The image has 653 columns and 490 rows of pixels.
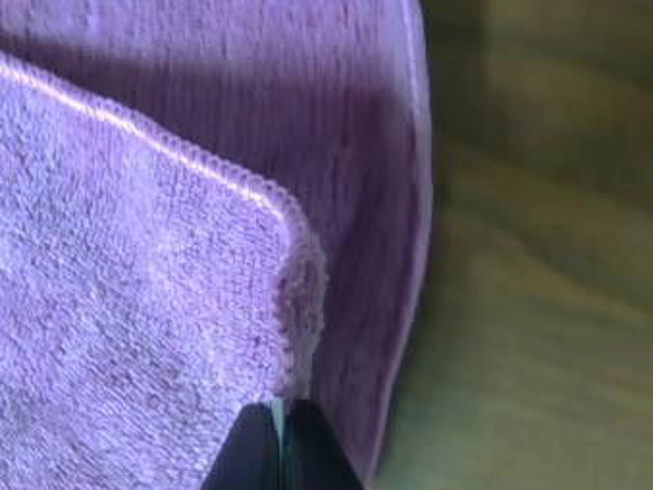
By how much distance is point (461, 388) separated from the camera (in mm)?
155

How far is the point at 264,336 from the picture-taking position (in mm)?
146

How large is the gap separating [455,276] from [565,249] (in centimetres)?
2.5

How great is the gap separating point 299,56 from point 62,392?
0.104 m

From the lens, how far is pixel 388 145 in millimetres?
145

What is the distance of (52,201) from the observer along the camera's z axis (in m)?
0.152

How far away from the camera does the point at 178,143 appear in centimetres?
14.7

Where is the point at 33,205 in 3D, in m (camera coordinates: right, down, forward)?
(-0.075, -0.010, 0.153)

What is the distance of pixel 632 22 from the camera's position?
5.43 inches

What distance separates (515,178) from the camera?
0.146 metres

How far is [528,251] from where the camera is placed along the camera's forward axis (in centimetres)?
14.8

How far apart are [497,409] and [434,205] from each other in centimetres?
5.1

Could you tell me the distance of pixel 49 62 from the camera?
149 millimetres

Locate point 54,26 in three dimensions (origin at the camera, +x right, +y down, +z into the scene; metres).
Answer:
(-0.068, -0.054, 0.148)

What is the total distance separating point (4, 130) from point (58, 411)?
74 millimetres

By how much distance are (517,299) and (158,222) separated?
0.087 metres

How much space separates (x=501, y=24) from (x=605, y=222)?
0.050m

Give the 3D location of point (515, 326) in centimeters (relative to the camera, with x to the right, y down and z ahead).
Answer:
(4.4, 1.9, 15.2)
